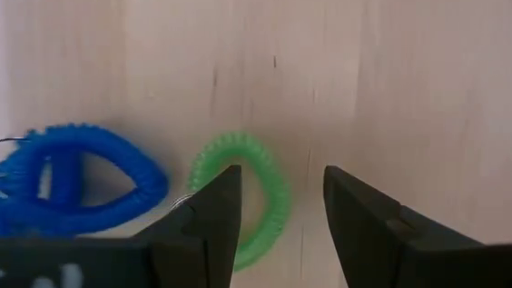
[request] From the fingertips, how would one move along the gripper's axes to arrive at the blue coil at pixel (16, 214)?
[reply] 10.1 cm left; 1.1 cm down; 0.3 cm back
